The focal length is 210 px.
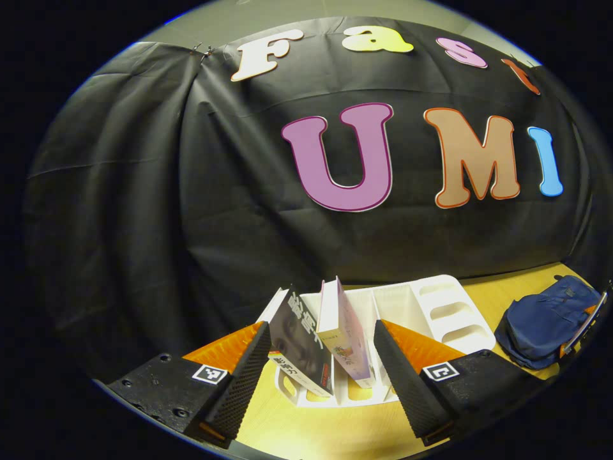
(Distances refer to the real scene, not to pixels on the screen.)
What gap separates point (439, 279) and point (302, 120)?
538 millimetres

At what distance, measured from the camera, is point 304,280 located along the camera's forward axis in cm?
77.3

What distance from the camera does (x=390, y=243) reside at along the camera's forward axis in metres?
0.562

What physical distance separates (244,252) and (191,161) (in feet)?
1.160

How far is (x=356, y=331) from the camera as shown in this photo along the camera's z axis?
1.021 ft

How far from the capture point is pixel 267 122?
504mm

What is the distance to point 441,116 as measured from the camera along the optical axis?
35.5 centimetres

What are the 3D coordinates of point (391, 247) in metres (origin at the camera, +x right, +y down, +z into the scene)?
(0.253, 0.059, 0.568)

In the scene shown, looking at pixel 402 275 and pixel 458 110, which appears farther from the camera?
pixel 402 275

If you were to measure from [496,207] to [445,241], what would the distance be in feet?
0.670

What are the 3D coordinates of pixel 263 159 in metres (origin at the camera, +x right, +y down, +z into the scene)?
(-0.125, -0.228, 0.544)

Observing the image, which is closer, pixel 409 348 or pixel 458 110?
pixel 409 348

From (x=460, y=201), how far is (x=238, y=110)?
2.306 feet

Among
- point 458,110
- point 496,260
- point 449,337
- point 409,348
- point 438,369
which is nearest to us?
point 438,369

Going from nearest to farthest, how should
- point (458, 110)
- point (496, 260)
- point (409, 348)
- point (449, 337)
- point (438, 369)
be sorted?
point (438, 369), point (409, 348), point (449, 337), point (458, 110), point (496, 260)

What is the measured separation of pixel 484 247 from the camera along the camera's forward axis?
0.454 metres

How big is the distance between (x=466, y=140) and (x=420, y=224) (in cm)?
30.1

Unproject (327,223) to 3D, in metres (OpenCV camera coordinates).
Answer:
(0.061, -0.020, 0.600)

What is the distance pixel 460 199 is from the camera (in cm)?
42.6

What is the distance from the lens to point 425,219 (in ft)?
1.600

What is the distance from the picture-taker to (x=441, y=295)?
0.312 meters

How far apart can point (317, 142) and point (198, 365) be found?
53.2cm
